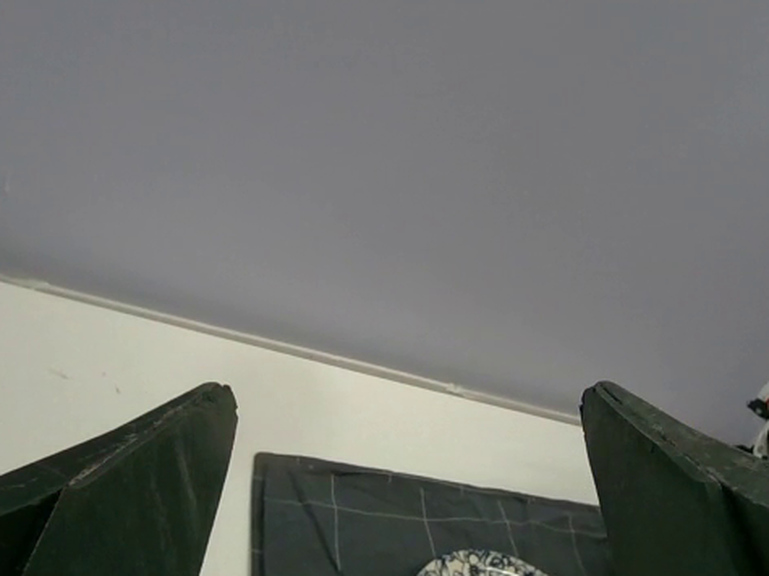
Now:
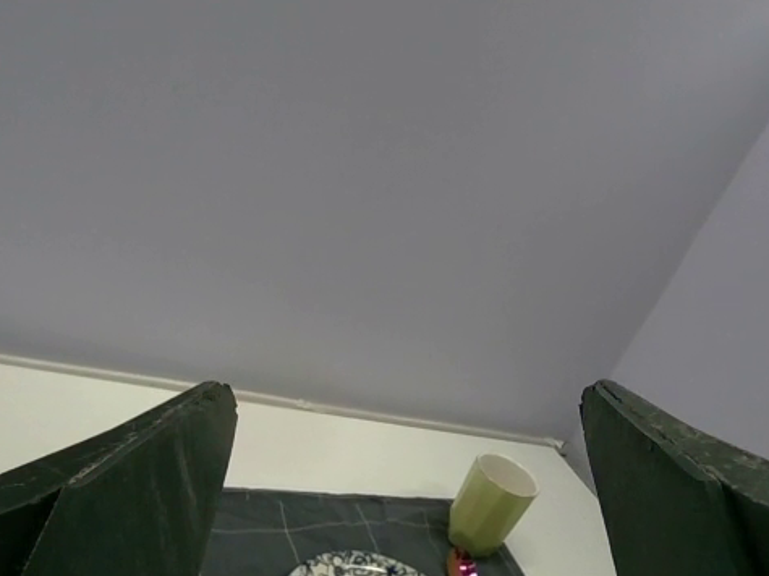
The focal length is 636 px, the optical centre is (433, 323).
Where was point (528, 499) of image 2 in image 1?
hidden
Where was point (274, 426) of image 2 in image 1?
[422, 409]
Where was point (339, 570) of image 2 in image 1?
[474, 569]
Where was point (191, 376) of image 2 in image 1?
[347, 352]
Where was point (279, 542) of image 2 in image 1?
[416, 531]
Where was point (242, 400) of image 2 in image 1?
[392, 380]
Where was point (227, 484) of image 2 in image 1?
[372, 464]
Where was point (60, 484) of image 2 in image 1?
on the gripper
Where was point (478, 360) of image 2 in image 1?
[643, 358]
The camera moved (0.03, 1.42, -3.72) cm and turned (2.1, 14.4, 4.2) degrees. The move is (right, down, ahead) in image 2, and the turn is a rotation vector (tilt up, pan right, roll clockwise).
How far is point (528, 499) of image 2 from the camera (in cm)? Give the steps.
Same point in image 1: hidden, so can't triangulate
Estimated depth ≈ 74.1 cm
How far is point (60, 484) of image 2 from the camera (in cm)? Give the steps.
Same point in image 1: it moves with the camera, so can't triangulate
Estimated depth ≈ 8.5 cm
